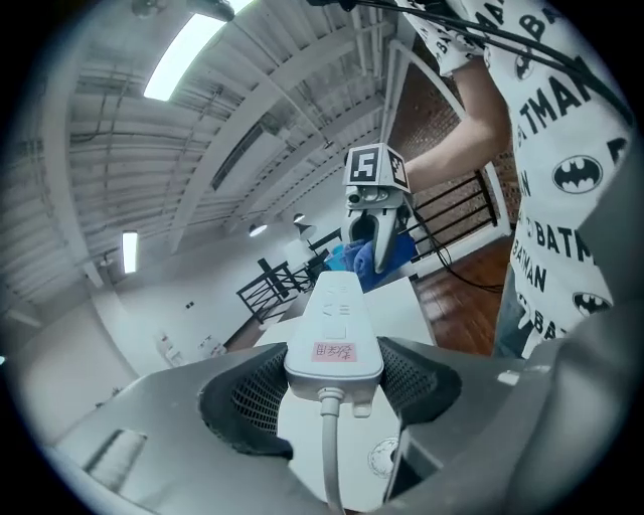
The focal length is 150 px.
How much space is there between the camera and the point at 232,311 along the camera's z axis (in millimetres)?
3466

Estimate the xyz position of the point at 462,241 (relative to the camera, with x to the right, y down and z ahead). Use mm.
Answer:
(1502, -179, 1314)

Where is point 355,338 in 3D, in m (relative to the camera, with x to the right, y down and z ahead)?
(0.023, 0.058, 0.102)

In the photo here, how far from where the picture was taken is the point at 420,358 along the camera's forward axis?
0.062 m

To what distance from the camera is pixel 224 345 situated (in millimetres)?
3006

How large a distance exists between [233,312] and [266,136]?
389.0 cm

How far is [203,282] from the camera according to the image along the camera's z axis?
3.160 m

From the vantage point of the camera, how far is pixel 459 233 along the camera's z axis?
4.501 ft

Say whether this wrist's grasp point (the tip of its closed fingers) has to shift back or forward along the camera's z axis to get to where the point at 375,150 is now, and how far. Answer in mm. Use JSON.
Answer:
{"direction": "forward", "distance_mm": 66}

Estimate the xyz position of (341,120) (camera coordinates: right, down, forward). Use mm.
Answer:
(333, -2678, 2326)

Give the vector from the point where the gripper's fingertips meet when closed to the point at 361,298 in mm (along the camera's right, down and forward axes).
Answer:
(28, -15, 32)

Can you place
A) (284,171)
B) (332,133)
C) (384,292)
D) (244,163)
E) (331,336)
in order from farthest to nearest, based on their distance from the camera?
(284,171), (332,133), (244,163), (384,292), (331,336)

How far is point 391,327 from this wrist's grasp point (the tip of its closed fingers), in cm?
33.3

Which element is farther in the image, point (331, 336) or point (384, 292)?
point (384, 292)

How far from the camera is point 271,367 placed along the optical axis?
7.7 cm

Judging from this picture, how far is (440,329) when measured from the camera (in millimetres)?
882

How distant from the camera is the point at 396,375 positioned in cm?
7.2

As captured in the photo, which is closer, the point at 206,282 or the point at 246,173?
the point at 246,173

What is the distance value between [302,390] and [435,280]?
1713mm

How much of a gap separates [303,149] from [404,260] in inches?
135.47

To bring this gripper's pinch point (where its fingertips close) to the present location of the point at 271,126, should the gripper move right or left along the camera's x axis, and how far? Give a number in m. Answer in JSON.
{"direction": "left", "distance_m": 0.764}

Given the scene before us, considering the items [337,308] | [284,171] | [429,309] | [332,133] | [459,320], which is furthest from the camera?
[284,171]

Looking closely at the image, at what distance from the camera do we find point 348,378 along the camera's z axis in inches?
2.85

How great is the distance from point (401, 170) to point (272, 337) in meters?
0.839

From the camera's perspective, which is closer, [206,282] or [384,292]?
[384,292]

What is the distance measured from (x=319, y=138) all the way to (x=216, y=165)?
203.5 centimetres

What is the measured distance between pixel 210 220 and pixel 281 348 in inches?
174.36
